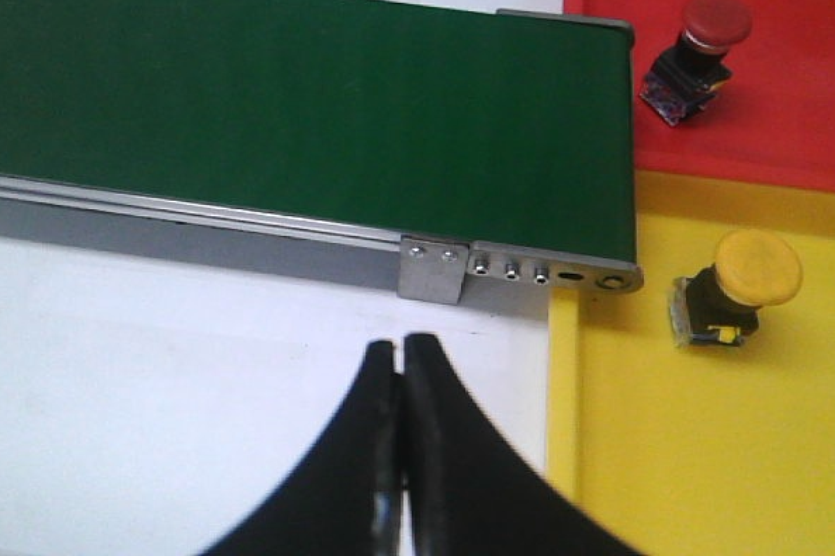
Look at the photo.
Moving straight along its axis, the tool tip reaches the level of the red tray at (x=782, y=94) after 35.1 centimeters.
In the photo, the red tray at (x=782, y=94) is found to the right of the gripper.
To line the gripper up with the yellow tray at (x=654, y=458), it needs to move 12.2 centimeters right.
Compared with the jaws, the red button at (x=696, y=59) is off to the right.
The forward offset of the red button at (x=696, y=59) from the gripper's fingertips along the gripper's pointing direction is 30.2 centimeters.
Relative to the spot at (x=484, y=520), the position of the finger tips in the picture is higher.
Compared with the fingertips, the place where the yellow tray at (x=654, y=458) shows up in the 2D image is lower.
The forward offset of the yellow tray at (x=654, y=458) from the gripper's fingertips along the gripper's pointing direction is 17.0 centimeters.
